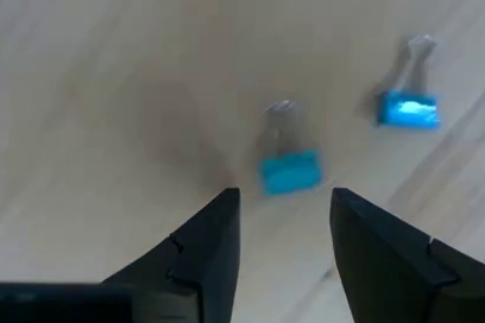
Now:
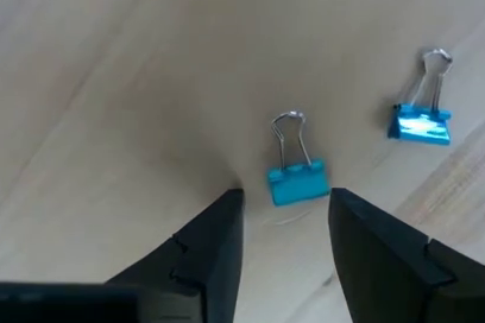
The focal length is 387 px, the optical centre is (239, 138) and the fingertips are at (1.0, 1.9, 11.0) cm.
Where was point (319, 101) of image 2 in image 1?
[308, 91]
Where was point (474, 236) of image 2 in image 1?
[471, 225]
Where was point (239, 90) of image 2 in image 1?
[230, 82]
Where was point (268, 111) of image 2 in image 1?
[259, 102]
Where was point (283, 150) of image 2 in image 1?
[277, 140]
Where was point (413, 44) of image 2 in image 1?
[396, 34]
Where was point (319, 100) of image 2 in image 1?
[308, 90]
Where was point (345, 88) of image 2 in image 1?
[333, 77]
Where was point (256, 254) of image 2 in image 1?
[253, 248]
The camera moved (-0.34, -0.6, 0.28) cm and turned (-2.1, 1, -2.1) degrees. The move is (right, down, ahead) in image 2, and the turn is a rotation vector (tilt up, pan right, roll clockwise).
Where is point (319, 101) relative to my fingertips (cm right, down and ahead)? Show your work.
In image 1: (308, 91)
Lens distortion: small
Without the rotation = (308, 91) rotated by (2.1, -1, 2.1) degrees = (303, 79)
Parallax in y = 79 − 101 = -22 px
Pixels from centre = 79 − 138 = -59 px
Depth = (focal length × move down − pixels from centre × move ahead) ÷ parallax = (387 × (-0.6) − (-59) × 0.28) ÷ (-22) = (-232.2 − (-16.52)) ÷ (-22) = -215.68 ÷ (-22) = 9.8 cm
Right of the camera = (x − centre x) × depth ÷ focal length = (319 − 239) × 9.8 ÷ 387 = 2.0 cm
Down from the camera = (y − centre y) × depth ÷ focal length = (101 − 138) × 9.8 ÷ 387 = -0.9 cm
From the fingertips = (right, down, depth) − fingertips = (2.0, -0.9, 9.8) − (1.0, 1.9, 11.0) = (1.0, -2.8, -1.2) cm
Between the fingers? no
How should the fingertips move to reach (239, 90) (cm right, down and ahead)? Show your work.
In image 1: (230, 82)
Lens distortion: small
Without the rotation = (230, 82) rotated by (2.1, -1, 2.1) degrees = (225, 67)
Parallax in y = 67 − 90 = -23 px
Pixels from centre = 67 − 138 = -71 px
Depth = (focal length × move down − pixels from centre × move ahead) ÷ parallax = (387 × (-0.6) − (-71) × 0.28) ÷ (-23) = (-232.2 − (-19.88)) ÷ (-23) = -212.32 ÷ (-23) = 9.2 cm
Right of the camera = (x − centre x) × depth ÷ focal length = (239 − 239) × 9.2 ÷ 387 = 0.0 cm
Down from the camera = (y − centre y) × depth ÷ focal length = (90 − 138) × 9.2 ÷ 387 = -1.1 cm
From the fingertips = (right, down, depth) − fingertips = (0.0, -1.1, 9.2) − (1.0, 1.9, 11.0) = (-1.0, -3.0, -1.8) cm
Between the fingers? no
